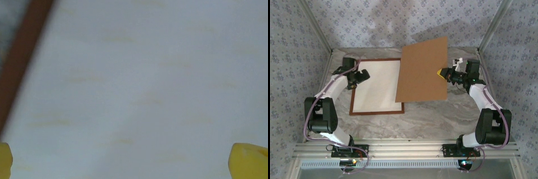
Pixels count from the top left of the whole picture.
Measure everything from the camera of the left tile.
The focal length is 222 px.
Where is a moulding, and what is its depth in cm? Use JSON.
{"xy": [23, 49], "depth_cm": 17.5}
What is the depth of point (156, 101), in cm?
20.6
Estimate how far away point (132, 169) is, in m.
0.20
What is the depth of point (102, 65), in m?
0.19
